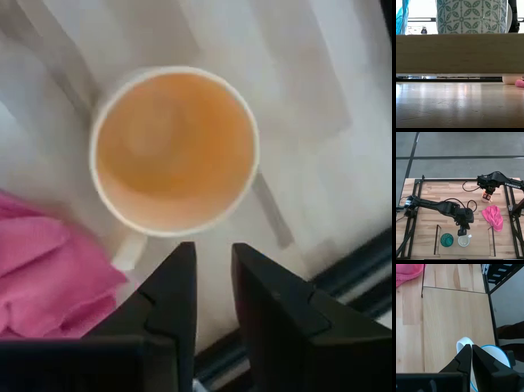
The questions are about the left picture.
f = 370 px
- From this vantage point, how far off is the orange mug at pixel [174, 150] (centimetres)? Digits only.
= 27.5
- Can you tell how much farther the camera is from the surface at [319, 205] than from the surface at [340, 322] (centimetres)? Digits only.
= 26.8
- Give me the depth of the surface at [202, 265]. In centimetres, please. Digits only.
= 31.8
- depth from camera for the surface at [10, 187]
In centimetres, please. Digits only.
= 25.4
- depth of the surface at [19, 24]
In centimetres, please. Digits only.
= 22.4
- What's the depth of the surface at [67, 254] in this frame (centimetres)? Digits only.
= 26.7
